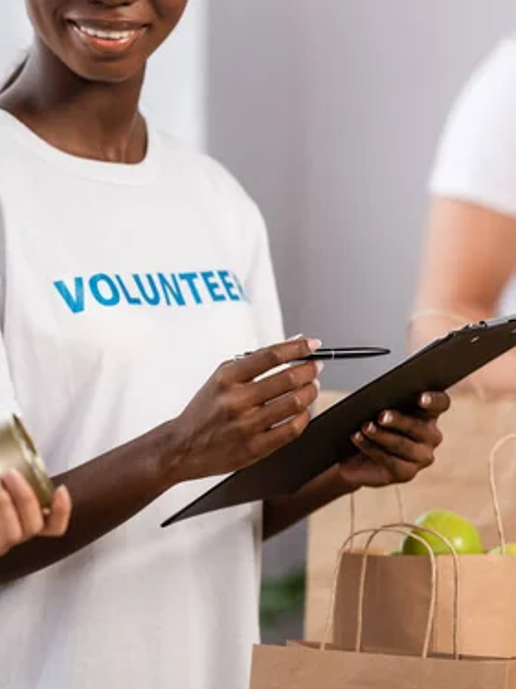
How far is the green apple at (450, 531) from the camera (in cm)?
279.0
